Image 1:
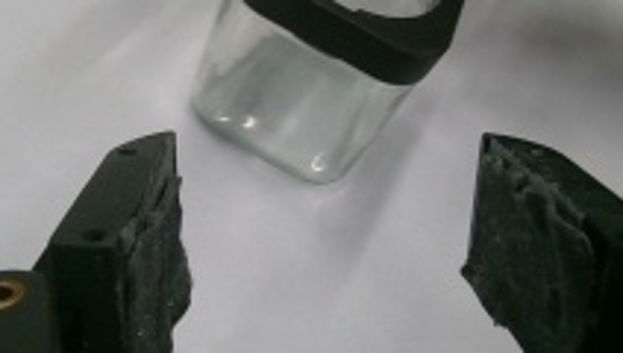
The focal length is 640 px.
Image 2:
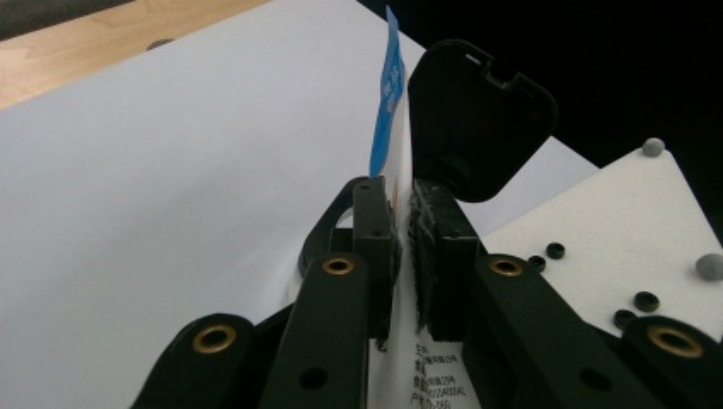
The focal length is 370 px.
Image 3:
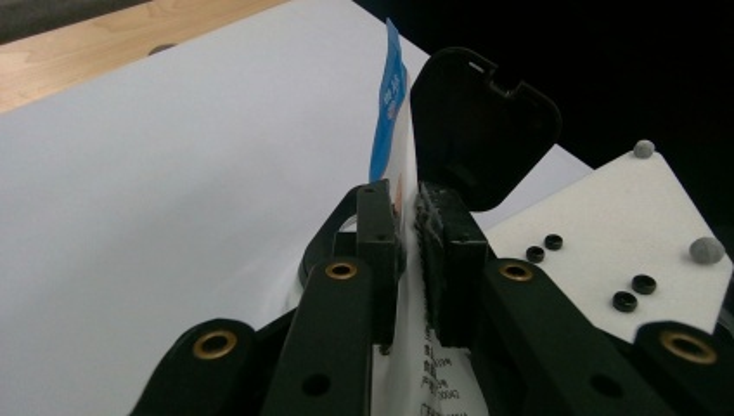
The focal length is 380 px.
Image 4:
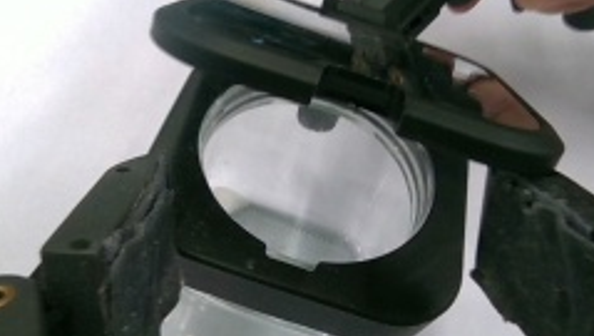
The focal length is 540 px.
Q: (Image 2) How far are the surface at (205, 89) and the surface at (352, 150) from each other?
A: About 0.139 m
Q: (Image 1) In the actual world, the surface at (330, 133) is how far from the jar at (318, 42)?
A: About 0.043 m
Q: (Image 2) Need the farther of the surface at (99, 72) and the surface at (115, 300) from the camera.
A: The surface at (99, 72)
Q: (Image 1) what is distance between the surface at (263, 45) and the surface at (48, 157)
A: About 0.086 m
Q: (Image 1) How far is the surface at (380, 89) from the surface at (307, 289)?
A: About 0.076 m
